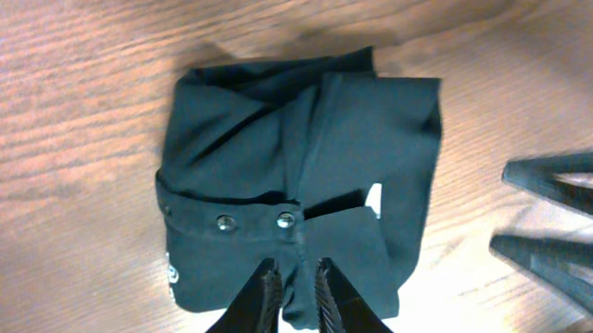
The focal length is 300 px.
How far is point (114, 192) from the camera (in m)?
0.243
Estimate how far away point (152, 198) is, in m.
0.248
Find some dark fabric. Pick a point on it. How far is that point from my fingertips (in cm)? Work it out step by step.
Where the fingertips would meet: pixel (295, 273), depth ≈ 9.5 cm
Dark fabric: pixel (293, 130), depth ≈ 19.0 cm
Ahead = object depth − fingertip depth = 19.0 − 9.5 = 9.5 cm
Right of the fingertips ≈ -0.3 cm
Down from the fingertips ≈ -5.6 cm
Distance = √(ahead² + right² + down²) = √(9.5² + (-0.3)² + (-5.6)²) = 11.0 cm
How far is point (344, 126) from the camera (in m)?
0.186
